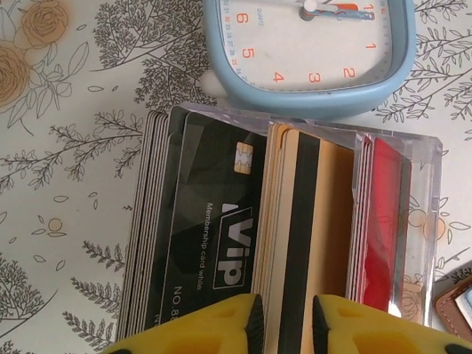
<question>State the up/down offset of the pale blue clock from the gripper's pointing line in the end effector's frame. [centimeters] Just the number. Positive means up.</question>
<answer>+6.1</answer>
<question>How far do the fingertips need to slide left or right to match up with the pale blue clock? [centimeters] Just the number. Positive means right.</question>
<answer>+0.9</answer>
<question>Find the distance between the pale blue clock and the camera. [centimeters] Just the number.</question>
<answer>15.4</answer>
